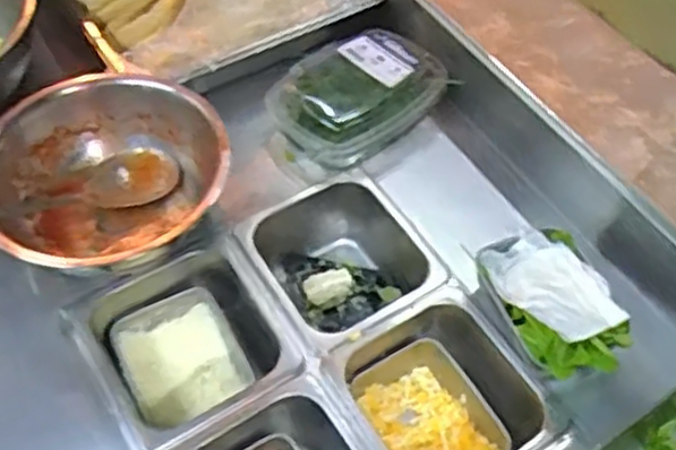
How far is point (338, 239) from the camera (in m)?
0.789
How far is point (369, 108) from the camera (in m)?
0.873
